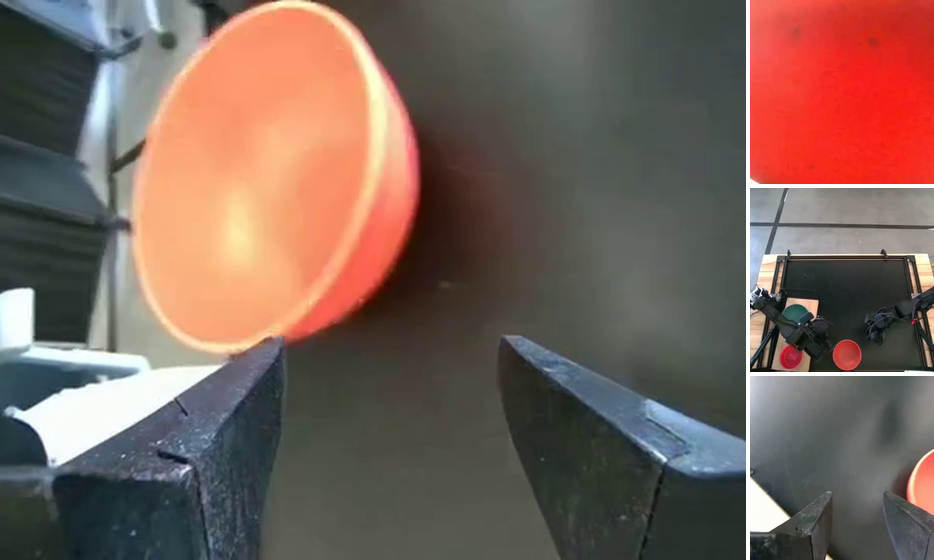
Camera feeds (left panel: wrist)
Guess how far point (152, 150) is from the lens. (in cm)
25.2 cm

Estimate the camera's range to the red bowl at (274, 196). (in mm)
276 mm

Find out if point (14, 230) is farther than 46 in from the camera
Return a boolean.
True

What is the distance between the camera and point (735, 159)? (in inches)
6.7 in

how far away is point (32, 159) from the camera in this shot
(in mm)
1873 mm

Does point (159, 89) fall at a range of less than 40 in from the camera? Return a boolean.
False

